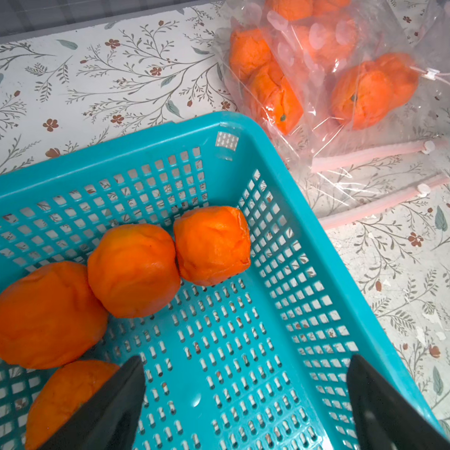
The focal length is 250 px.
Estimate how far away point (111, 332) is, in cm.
23.0
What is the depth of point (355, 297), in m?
0.164
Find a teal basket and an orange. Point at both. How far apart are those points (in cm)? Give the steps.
Teal basket: at (245, 350), depth ≈ 23.8 cm
Orange: at (48, 319), depth ≈ 16.7 cm
Difference in the image plane ≈ 14.1 cm
Depth difference = 23.8 − 16.7 = 7.1 cm
Distance = √(difference in the image plane² + depth difference²) = √(14.1² + 7.1²) = 15.8 cm
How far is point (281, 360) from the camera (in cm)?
23.9
